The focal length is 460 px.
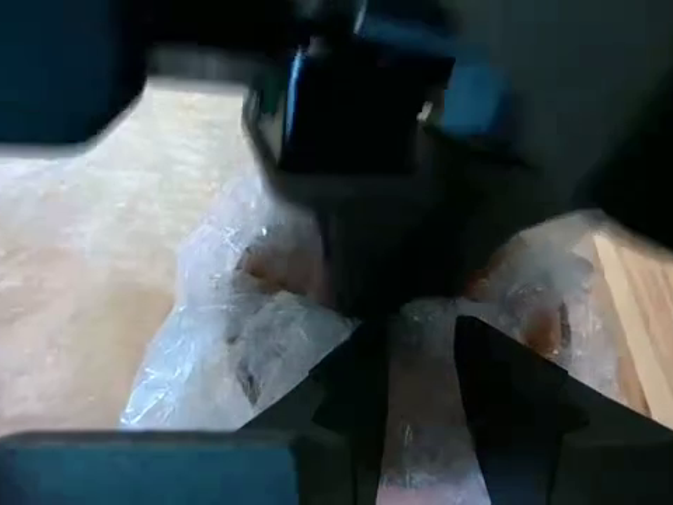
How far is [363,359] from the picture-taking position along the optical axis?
0.081 metres

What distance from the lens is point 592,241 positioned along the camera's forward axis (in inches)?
11.04

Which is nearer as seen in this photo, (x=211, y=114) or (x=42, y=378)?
(x=42, y=378)

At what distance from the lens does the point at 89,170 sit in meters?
0.272

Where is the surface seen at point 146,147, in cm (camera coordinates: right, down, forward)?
(-11.5, -6.3, 28.8)

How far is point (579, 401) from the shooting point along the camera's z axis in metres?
0.062

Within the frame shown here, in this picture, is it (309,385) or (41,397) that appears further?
(41,397)

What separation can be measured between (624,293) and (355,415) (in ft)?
0.850

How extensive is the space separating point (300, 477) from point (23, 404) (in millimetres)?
206

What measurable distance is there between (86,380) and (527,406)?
0.639ft

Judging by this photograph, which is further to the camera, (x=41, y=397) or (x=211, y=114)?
(x=211, y=114)

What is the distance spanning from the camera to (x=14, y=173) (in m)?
0.266

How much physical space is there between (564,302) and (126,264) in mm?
204

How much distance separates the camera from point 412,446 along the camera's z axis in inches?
4.27

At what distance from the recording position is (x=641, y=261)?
0.275m

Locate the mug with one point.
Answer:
[267, 274]

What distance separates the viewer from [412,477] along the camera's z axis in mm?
108

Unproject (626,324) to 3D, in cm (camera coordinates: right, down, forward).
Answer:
(16.6, 4.2, 24.4)
